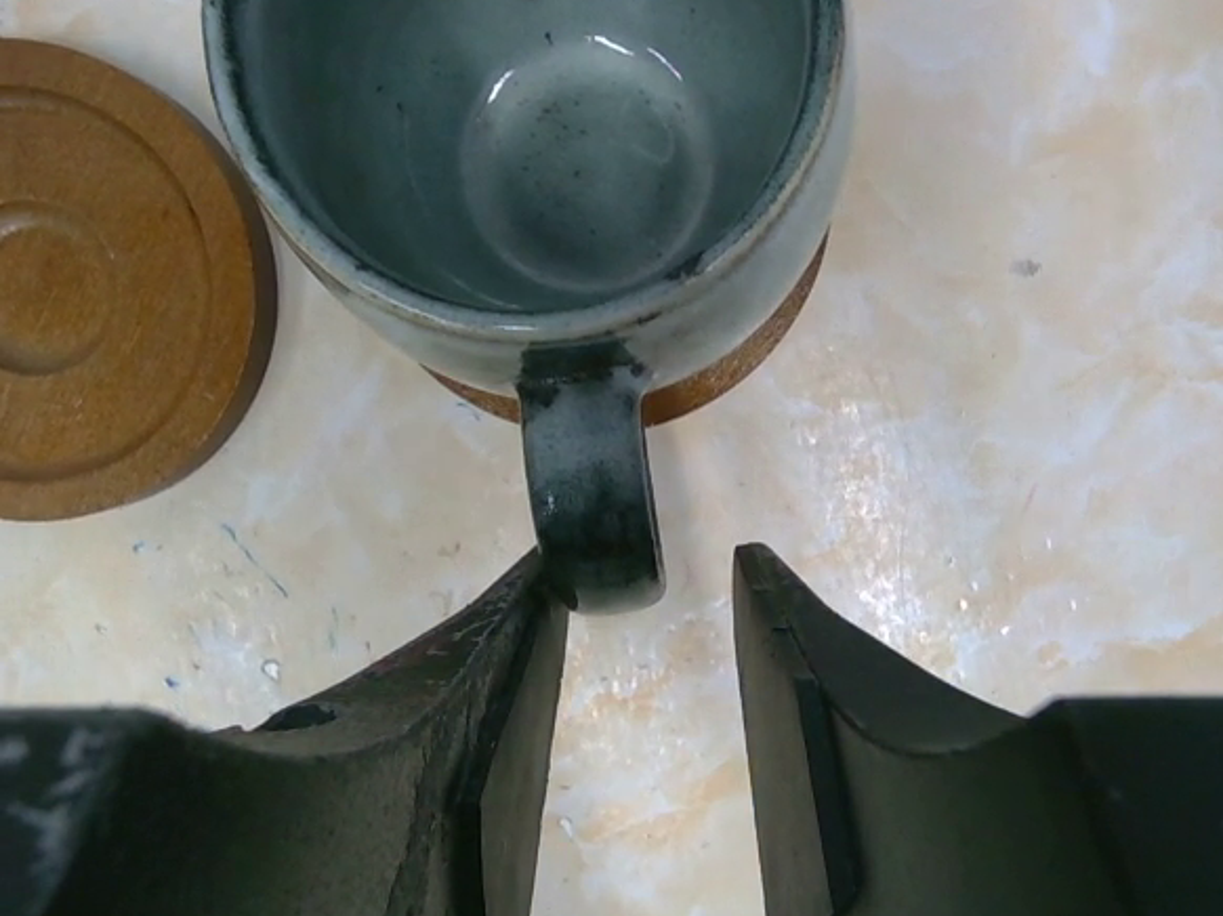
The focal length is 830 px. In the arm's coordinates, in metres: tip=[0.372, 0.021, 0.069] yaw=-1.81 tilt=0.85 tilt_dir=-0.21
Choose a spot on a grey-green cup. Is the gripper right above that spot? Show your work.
Grey-green cup: pixel (553, 154)
Spot straight below the gripper: (651, 557)
Error right in the picture ≈ -0.024 m
Error up in the picture ≈ 0.084 m
Picture right, in the arm's axes = (cos(yaw), sin(yaw)) = (cos(-1.81), sin(-1.81)) = (-0.237, -0.972)
Picture up, in the arm's axes = (-sin(yaw), cos(yaw)) = (0.972, -0.237)
Move = error right × picture right + error up × picture up = -0.024 × (-0.237, -0.972) + 0.084 × (0.972, -0.237) = (0.087, 0.003) m
Goal = tip + move = (0.372, 0.021) + (0.087, 0.003) = (0.459, 0.024) m
Distance to move = √(0.087² + 0.003²) = 0.087 m
Lined up (within 0.02 m)? 0.087 ≥ 0.02, so no
